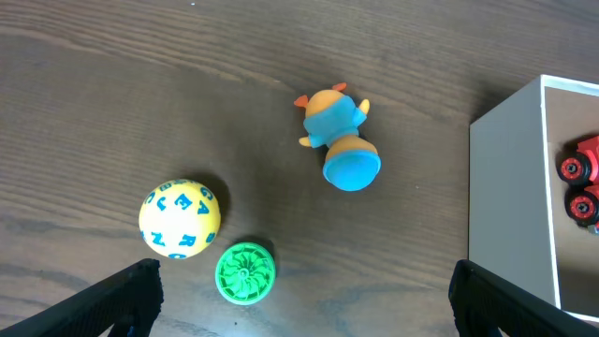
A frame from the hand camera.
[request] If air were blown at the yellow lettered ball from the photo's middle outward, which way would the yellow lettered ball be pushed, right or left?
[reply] Left.
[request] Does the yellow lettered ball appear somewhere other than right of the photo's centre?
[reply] Yes.
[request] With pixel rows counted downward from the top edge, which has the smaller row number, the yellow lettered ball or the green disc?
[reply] The yellow lettered ball.
